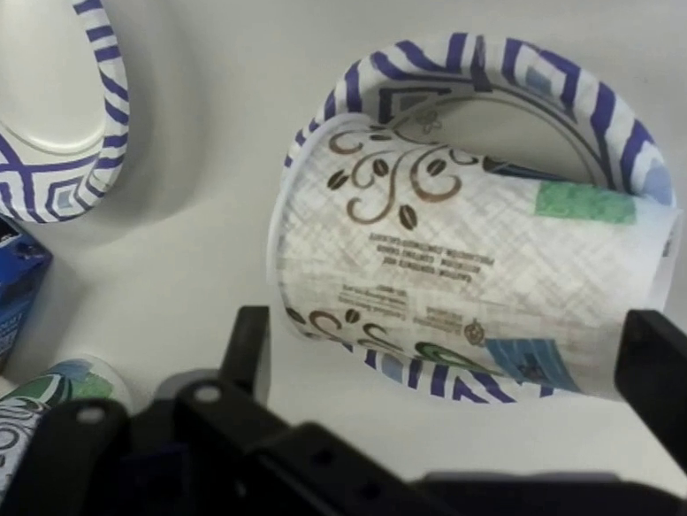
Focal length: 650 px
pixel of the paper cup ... (458, 256)
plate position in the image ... (621, 136)
